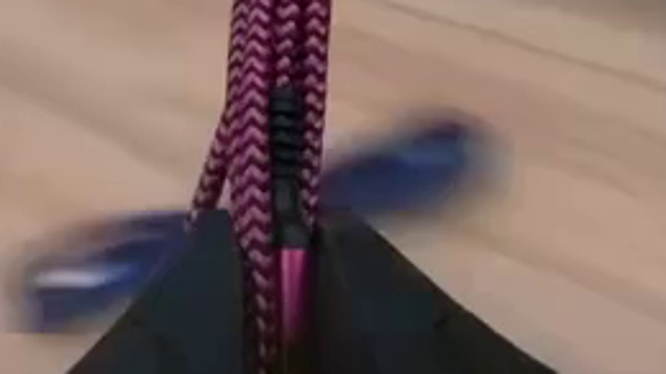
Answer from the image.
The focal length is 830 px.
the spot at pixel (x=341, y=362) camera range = 7.7 cm
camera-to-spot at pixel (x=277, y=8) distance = 10.4 cm
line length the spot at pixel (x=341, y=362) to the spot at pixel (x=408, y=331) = 0.7 cm
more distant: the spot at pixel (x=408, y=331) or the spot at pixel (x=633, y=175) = the spot at pixel (x=633, y=175)
